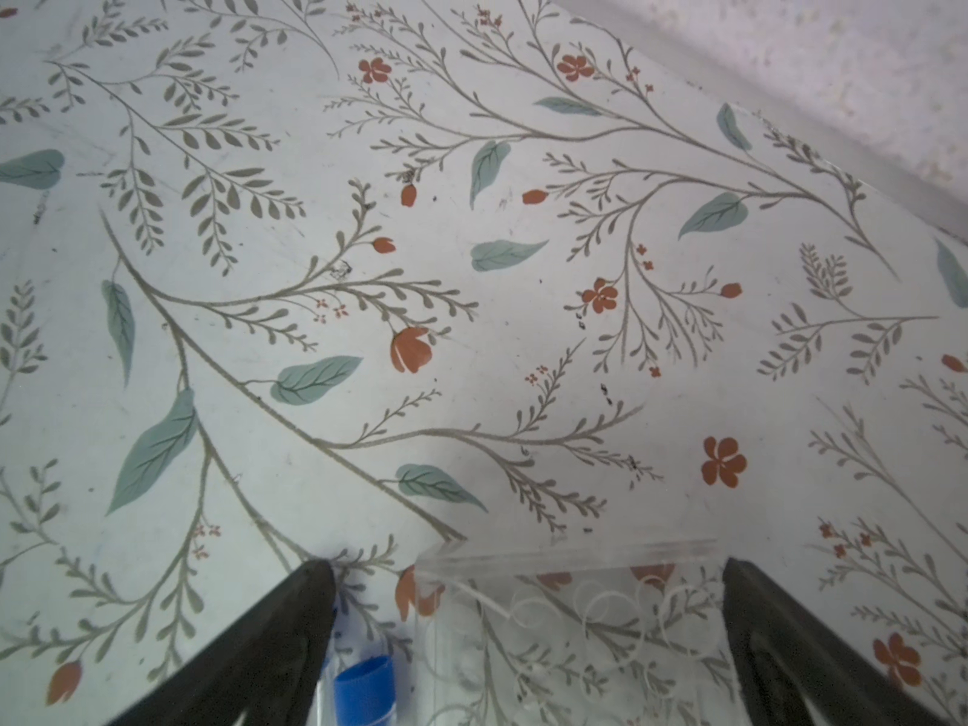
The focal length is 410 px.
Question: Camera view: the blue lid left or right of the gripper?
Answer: left

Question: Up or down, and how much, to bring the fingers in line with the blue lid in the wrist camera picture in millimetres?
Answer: down by 37

